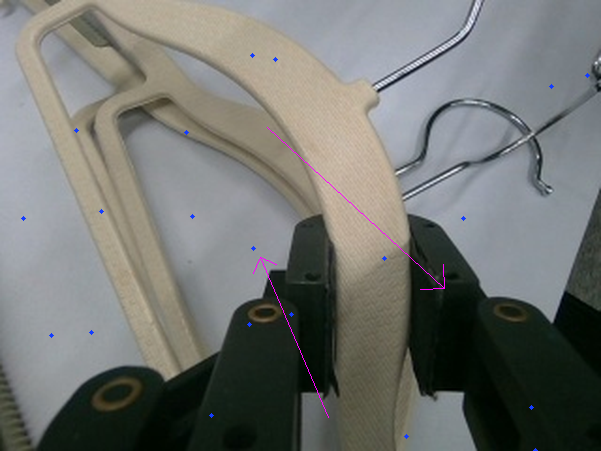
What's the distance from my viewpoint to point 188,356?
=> 11.6 cm
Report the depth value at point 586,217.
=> 14.5 cm
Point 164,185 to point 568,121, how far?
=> 16.1 cm
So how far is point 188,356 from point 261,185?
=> 5.9 cm
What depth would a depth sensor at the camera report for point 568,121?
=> 16.2 cm
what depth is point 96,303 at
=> 12.3 cm
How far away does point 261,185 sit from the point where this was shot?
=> 14.2 cm
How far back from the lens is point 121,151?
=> 14.1 cm
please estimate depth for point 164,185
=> 13.9 cm
